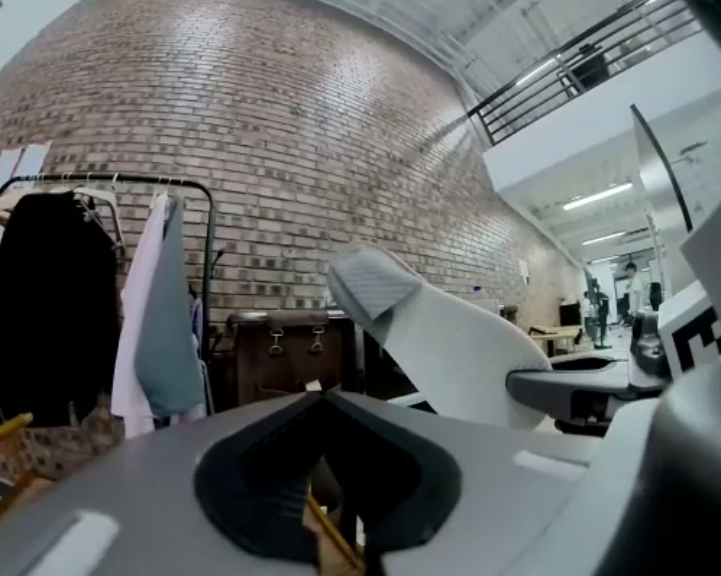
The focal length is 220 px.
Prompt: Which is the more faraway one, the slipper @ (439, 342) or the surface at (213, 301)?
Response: surface at (213, 301)

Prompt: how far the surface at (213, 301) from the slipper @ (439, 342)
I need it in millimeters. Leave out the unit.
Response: 863

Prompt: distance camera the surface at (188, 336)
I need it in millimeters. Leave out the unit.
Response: 368

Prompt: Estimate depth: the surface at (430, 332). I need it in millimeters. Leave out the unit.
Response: 234

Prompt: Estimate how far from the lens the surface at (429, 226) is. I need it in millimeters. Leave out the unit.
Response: 1605

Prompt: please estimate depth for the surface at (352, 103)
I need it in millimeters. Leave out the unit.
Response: 1429

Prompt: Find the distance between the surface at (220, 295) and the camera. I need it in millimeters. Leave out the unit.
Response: 782

